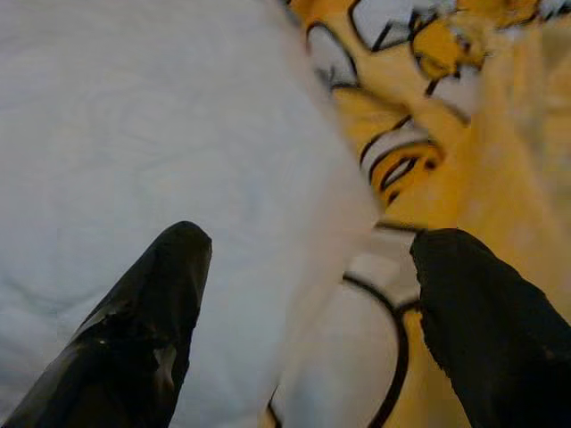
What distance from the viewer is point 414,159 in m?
0.260

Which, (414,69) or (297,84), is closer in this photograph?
(414,69)

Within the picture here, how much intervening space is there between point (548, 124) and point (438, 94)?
0.258 ft

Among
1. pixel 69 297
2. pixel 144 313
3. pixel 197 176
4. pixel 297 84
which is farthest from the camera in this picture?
pixel 297 84

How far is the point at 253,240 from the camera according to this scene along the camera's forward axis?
262mm

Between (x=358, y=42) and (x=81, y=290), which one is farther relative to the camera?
(x=358, y=42)

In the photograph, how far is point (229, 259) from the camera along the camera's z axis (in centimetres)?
25.4

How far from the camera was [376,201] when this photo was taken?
10.82 inches

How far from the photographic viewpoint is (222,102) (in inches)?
13.88

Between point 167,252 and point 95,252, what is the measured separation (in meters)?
0.209

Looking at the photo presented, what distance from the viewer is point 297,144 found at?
318 mm

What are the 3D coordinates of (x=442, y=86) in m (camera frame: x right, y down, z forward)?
(0.127, -0.100, 0.284)

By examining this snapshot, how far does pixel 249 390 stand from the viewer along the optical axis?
223mm

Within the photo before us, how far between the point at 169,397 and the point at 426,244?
72mm

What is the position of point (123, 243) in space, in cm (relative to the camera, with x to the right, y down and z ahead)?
(-11.7, 2.4, 26.1)

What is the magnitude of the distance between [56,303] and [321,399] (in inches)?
7.53

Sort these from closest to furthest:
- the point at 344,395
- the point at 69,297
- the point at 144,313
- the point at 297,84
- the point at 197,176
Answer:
1. the point at 144,313
2. the point at 344,395
3. the point at 69,297
4. the point at 197,176
5. the point at 297,84

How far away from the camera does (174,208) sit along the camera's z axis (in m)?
0.277

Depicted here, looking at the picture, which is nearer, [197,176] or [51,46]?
[197,176]

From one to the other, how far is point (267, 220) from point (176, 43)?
0.278 metres

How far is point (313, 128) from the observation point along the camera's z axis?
0.330 m

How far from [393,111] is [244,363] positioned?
0.746ft

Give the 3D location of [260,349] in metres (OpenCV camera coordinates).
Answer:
(-0.015, 0.087, 0.226)
